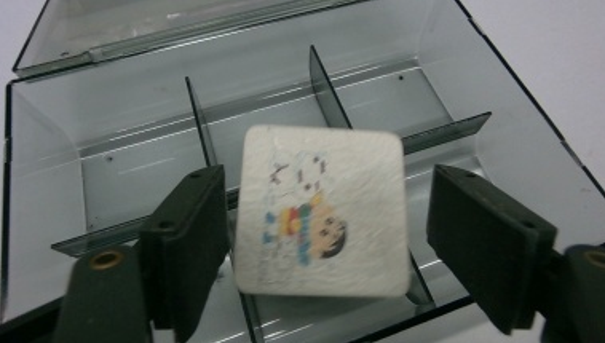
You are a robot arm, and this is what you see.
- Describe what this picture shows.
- A pale, rounded square with a cartoon figure printed on it is between black gripper fingers, above a clear box split into compartments.
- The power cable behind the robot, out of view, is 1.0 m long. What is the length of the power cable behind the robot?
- 1.0 m
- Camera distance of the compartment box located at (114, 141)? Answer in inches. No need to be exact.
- 7in
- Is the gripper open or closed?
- It is open.
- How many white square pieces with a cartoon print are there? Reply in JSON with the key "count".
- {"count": 1}
